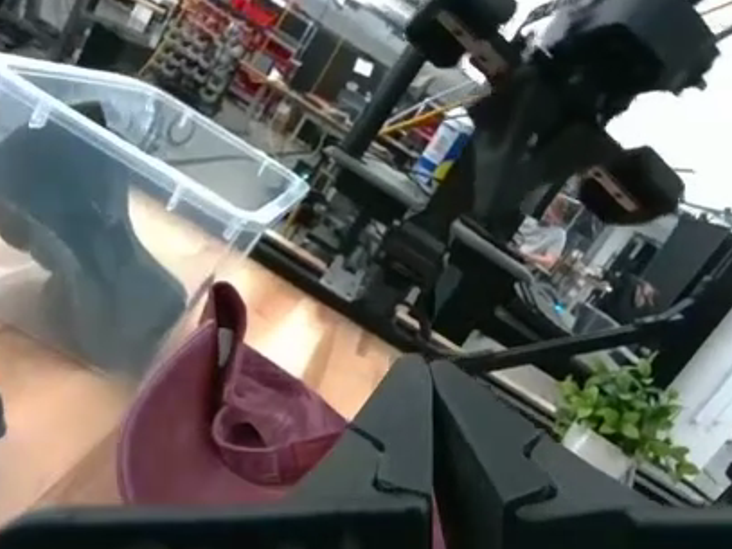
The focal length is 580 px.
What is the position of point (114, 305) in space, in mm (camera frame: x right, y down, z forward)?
(-169, 21, 394)

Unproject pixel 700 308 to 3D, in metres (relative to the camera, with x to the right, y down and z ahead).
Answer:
(0.428, 0.044, 0.728)

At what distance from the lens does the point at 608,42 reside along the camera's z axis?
304mm

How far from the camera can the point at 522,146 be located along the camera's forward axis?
34.0cm

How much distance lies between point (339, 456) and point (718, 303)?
78.7 centimetres

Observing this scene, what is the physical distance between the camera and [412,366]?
101mm

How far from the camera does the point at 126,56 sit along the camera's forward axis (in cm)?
336.9

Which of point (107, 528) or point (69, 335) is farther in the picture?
point (69, 335)

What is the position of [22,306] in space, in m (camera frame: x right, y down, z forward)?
(-0.230, 0.022, 0.394)

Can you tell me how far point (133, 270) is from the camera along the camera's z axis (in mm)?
394

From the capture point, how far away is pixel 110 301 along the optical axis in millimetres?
394

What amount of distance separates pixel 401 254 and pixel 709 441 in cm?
365.3

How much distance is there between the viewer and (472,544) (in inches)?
2.95

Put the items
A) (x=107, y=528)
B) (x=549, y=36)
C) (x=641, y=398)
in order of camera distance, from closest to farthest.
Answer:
(x=107, y=528) → (x=549, y=36) → (x=641, y=398)

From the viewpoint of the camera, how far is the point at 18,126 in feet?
1.236

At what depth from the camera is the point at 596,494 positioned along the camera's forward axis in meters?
0.059

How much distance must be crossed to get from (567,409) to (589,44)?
0.572m

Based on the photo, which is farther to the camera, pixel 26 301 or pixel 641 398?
pixel 641 398

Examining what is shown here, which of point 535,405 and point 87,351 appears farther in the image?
point 535,405

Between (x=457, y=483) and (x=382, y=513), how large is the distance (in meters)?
0.049

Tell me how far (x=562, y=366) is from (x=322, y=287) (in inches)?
15.84

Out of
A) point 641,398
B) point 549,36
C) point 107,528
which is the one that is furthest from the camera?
point 641,398

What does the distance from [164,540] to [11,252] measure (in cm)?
41.3
